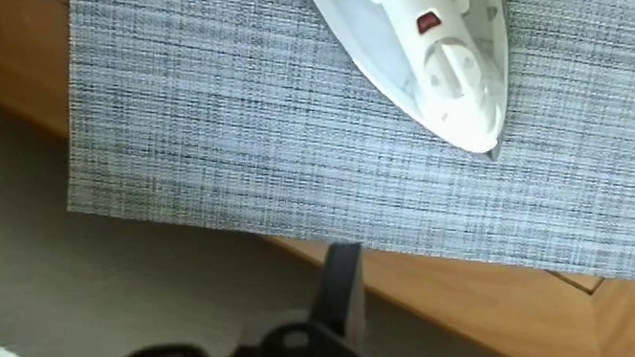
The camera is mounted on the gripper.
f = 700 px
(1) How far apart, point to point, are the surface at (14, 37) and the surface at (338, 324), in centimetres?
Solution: 41.8 cm
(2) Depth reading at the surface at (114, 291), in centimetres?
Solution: 51.0 cm
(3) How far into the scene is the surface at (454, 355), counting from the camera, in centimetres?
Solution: 54.4 cm
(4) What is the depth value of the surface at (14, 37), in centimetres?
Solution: 47.9 cm
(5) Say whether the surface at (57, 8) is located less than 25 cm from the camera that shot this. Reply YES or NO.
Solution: NO
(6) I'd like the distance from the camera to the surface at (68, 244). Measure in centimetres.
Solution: 52.5 cm
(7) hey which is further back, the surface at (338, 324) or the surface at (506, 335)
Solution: The surface at (506, 335)
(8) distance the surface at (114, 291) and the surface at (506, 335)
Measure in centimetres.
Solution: 28.6 cm
